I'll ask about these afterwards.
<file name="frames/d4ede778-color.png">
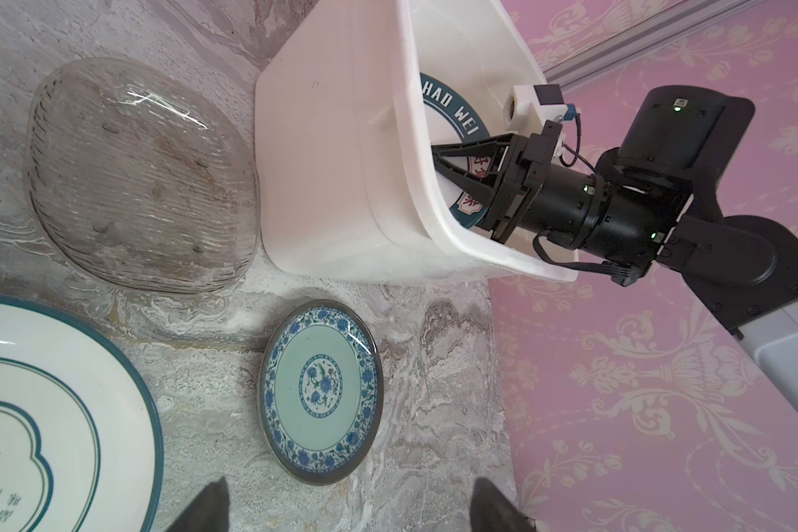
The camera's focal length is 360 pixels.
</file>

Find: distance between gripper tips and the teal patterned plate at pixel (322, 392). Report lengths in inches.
About 10 inches

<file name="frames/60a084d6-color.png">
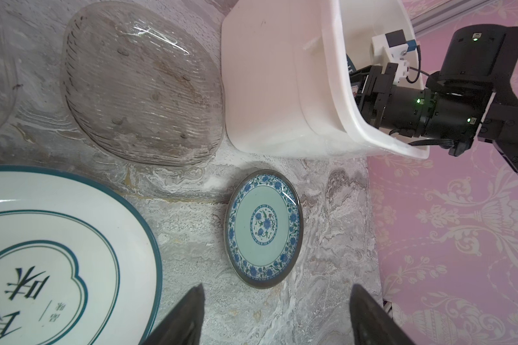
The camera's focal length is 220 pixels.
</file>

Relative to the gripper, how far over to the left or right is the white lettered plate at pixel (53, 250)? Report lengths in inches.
Left: 7 inches

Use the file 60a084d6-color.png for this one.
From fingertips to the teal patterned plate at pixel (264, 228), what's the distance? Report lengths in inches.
About 9 inches

